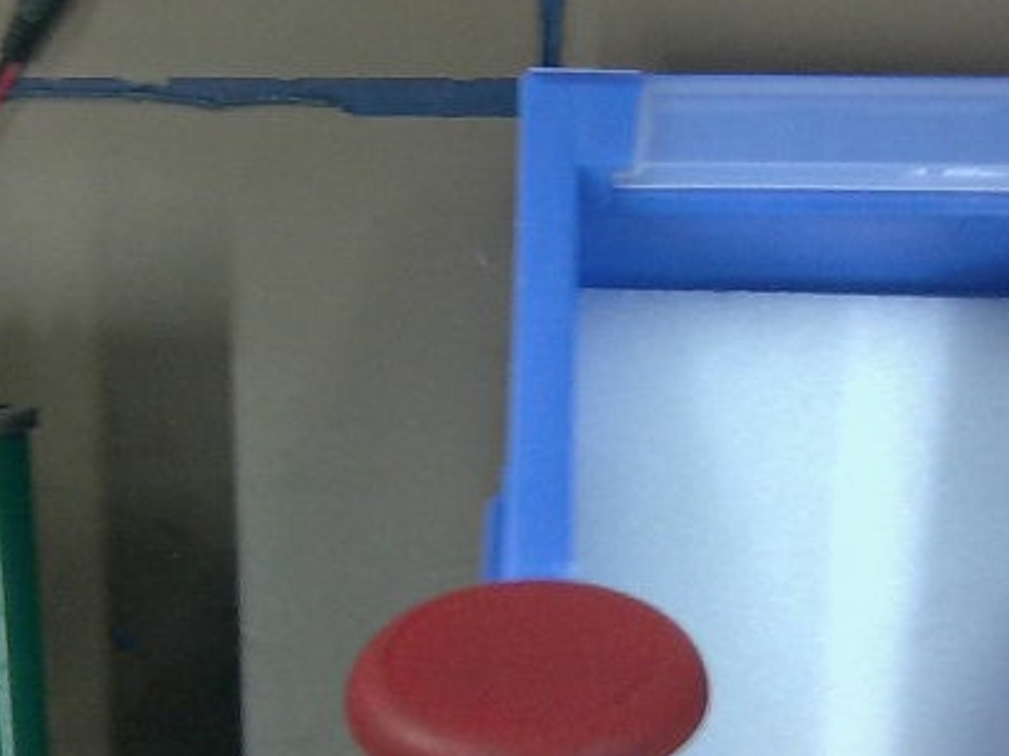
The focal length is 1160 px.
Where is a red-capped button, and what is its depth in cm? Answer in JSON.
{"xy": [519, 699], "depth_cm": 12.6}
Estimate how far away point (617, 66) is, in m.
0.315
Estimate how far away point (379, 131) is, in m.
0.322
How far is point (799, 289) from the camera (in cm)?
30.0
